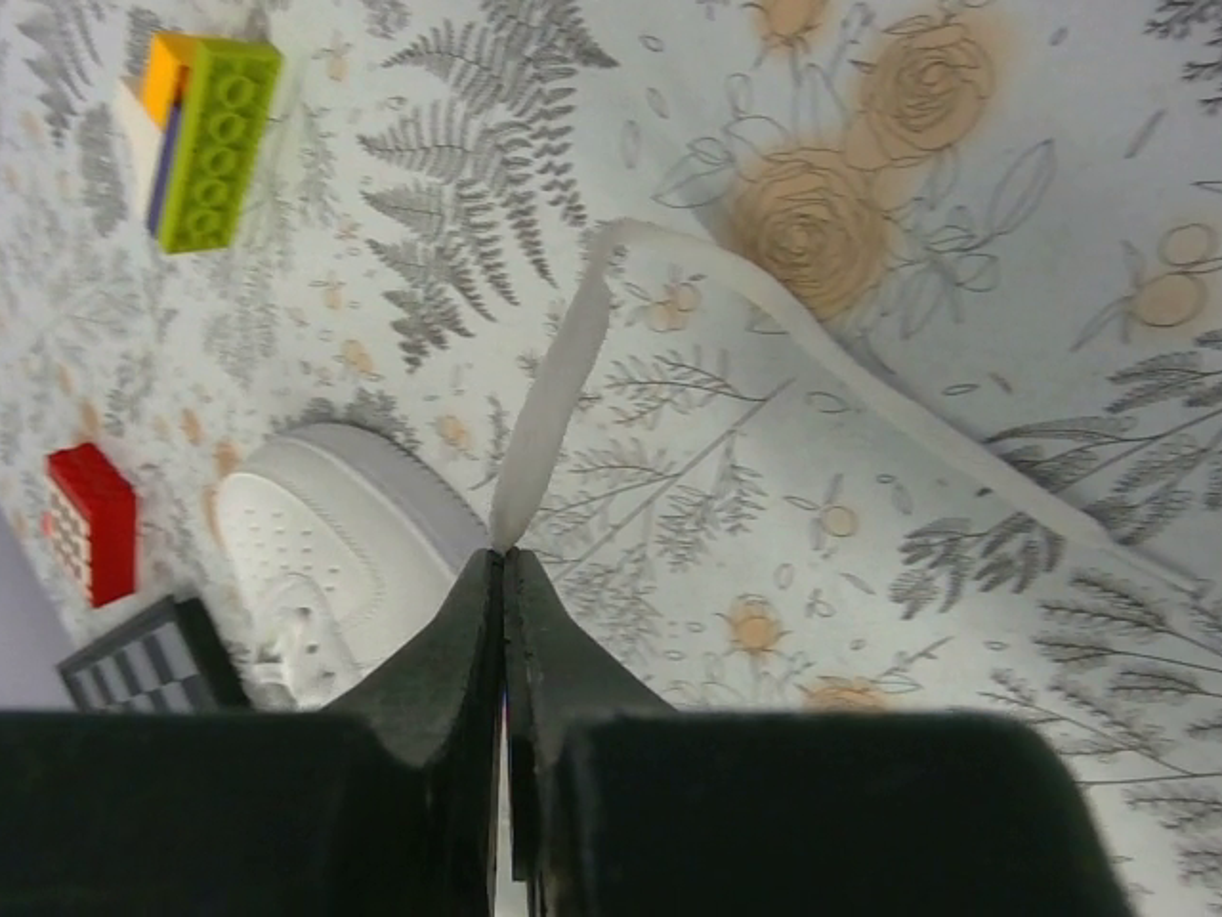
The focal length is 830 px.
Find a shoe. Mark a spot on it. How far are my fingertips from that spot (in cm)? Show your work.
Where the fingertips would meet: pixel (505, 569), depth: about 14.9 cm
Shoe: pixel (352, 535), depth: about 29.7 cm
Forward = object depth - fingertip depth = 29.7 - 14.9 = 14.8 cm
Right of the fingertips: about -5.6 cm
Down from the fingertips: about 0.6 cm
Total distance = sqrt(forward^2 + right^2 + down^2) = sqrt(14.8^2 + (-5.6)^2 + 0.6^2) = 15.8 cm
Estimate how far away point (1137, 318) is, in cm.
17.0
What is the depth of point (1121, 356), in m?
0.174
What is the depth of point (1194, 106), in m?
0.155
